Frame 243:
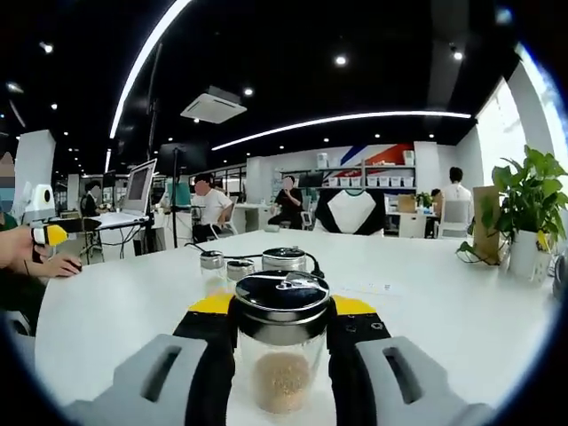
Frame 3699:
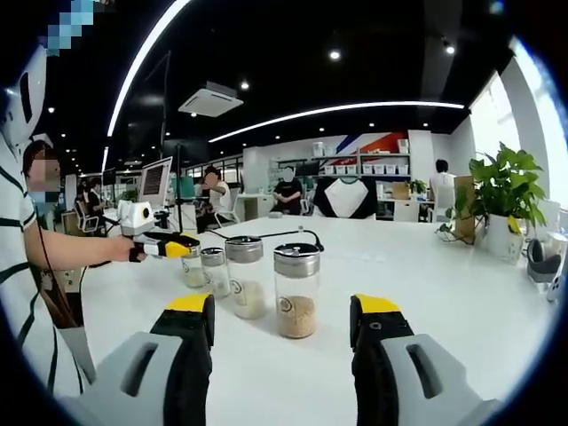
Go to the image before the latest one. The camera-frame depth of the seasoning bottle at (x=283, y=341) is three inches.
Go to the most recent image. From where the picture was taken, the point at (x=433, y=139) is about one hundred thirty-eight inches away.
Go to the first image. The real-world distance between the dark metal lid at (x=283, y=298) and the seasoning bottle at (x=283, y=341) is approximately one inch.
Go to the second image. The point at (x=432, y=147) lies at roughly one hundred thirty-eight inches from the camera.
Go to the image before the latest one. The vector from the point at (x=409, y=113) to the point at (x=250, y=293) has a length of one hundred fifty-one inches.
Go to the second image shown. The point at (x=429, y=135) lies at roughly one hundred thirty-eight inches from the camera.
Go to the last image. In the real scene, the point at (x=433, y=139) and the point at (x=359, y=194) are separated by one hundred eighty inches, point to point.
